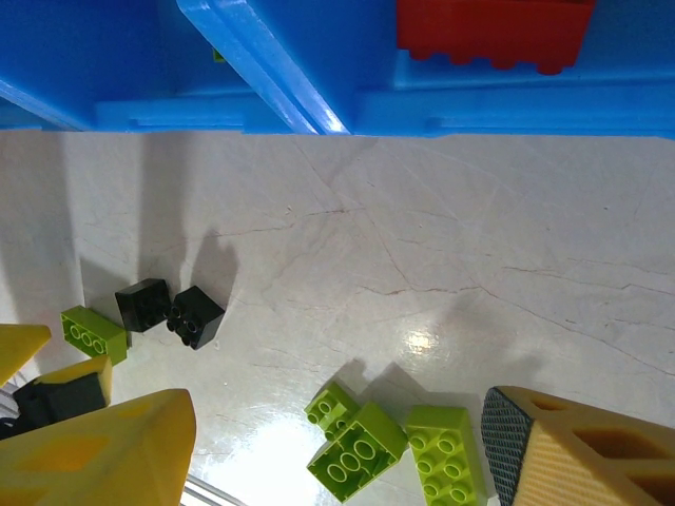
Q: Which of the image's two halves, left or right, should you print if you want the lime brick at (441, 440) out of the print?
A: left
Q: In pixel coordinates where y counts downward from the top row, which of the lime brick at (441, 440) or the red lego at (540, 32) has the smaller y value?
A: the red lego
Q: If this photo were printed and then turned round through a half circle, which side would the lime brick at (441, 440) be on, right or left?
A: left
Q: With two side-by-side cameras at this spot, which would have the smaller pixel offset between views: the lime brick at (441, 440) or the red lego at (540, 32)?
A: the lime brick
